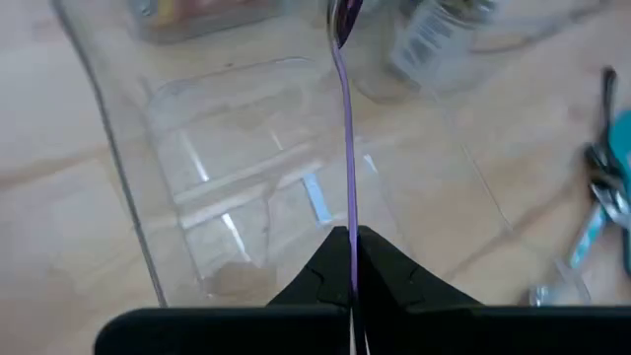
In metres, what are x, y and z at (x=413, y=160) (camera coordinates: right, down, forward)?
(0.079, -0.017, 0.263)

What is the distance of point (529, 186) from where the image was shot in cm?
28.4

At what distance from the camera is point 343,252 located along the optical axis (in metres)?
0.08

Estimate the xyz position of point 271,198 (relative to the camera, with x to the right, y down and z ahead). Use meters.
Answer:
(-0.033, 0.012, 0.227)

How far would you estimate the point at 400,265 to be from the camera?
0.07m

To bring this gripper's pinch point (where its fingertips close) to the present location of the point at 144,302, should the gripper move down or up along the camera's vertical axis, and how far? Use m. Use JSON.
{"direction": "down", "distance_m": 0.055}

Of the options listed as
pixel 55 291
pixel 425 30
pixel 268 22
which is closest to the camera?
pixel 55 291

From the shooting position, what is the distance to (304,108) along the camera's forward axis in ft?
0.83

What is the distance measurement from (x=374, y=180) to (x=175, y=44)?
184 millimetres

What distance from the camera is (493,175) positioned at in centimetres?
27.9

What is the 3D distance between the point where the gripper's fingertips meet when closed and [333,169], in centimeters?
13.8

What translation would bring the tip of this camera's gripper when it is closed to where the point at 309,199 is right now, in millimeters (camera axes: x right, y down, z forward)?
(-17, -6, 124)

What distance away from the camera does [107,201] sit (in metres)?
0.20

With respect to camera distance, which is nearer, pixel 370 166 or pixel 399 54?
pixel 370 166

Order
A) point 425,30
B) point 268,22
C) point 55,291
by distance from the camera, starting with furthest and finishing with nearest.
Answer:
point 268,22 → point 425,30 → point 55,291

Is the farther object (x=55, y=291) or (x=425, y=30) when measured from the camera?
(x=425, y=30)

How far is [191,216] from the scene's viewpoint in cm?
21.2

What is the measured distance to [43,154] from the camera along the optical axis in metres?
0.20

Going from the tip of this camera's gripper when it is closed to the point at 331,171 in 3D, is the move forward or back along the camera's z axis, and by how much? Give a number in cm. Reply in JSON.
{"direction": "forward", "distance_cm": 13.4}

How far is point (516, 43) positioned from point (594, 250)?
216 millimetres

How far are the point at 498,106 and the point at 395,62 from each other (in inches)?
4.31

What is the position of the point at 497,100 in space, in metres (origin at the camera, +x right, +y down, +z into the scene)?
(0.172, -0.078, 0.304)

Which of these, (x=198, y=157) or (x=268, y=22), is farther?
(x=268, y=22)

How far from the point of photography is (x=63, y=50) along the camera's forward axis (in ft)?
0.72

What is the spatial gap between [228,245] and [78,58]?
168 mm

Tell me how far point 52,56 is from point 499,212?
35.9 cm

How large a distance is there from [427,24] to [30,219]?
0.29m
